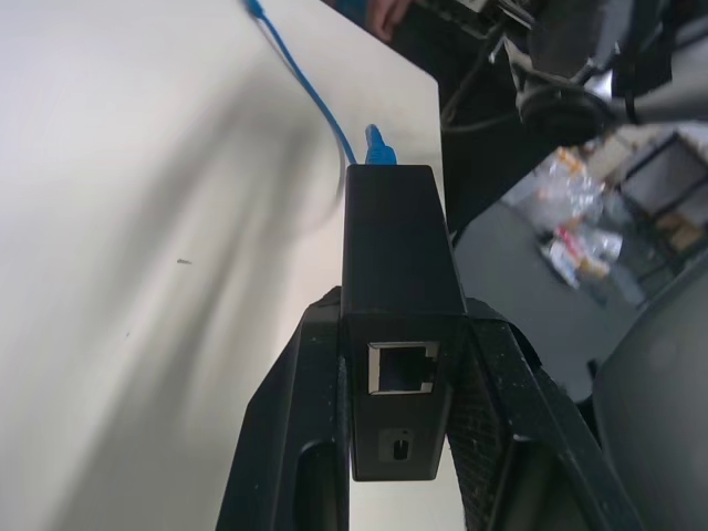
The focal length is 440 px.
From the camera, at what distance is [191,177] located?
0.235 m

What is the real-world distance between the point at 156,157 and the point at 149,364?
11.7cm

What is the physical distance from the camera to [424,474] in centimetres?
9.2

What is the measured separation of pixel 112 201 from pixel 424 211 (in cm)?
16.5

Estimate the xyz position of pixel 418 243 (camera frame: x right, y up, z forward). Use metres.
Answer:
(0.013, 0.005, 0.085)

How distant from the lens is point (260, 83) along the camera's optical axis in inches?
13.15

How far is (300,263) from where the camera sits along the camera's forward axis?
0.796 feet

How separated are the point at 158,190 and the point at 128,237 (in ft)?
0.115

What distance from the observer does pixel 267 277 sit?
0.224 metres

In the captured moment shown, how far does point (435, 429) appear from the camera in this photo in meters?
0.084

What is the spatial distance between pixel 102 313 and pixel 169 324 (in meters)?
0.025

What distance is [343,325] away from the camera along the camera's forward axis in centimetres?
7.2

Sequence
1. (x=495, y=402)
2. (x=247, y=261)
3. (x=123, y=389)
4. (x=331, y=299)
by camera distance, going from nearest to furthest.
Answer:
(x=495, y=402)
(x=331, y=299)
(x=123, y=389)
(x=247, y=261)

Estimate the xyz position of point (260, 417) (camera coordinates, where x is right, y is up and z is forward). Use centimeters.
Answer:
(-1.3, -2.2, 6.3)

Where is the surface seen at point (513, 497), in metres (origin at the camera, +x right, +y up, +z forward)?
(0.023, -0.033, 0.061)

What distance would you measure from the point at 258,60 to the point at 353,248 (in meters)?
0.327

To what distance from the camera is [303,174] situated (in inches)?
11.56

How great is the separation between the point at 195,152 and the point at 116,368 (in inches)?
5.36

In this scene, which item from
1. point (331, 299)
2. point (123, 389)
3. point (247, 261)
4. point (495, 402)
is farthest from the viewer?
point (247, 261)

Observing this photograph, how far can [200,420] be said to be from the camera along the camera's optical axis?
0.542 feet

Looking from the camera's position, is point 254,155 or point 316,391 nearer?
point 316,391

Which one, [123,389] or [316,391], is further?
[123,389]

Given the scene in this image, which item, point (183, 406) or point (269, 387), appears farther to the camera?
point (183, 406)
